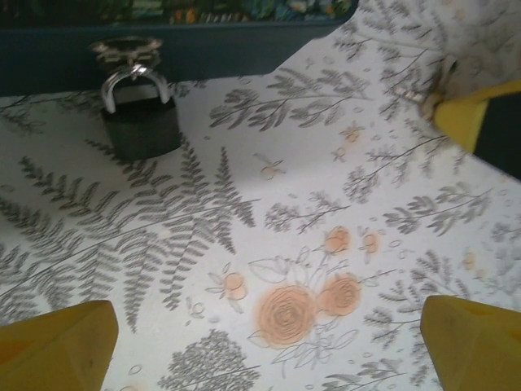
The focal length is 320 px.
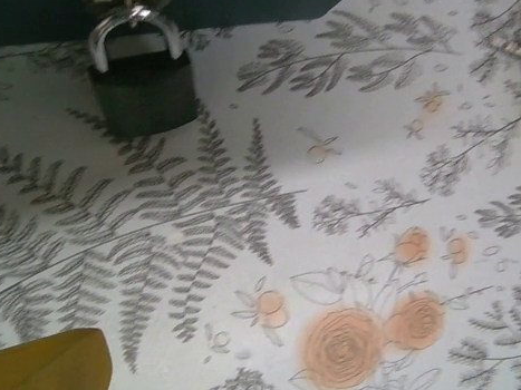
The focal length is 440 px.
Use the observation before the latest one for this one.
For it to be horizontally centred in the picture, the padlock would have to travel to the right.
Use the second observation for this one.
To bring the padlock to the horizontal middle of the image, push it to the right.
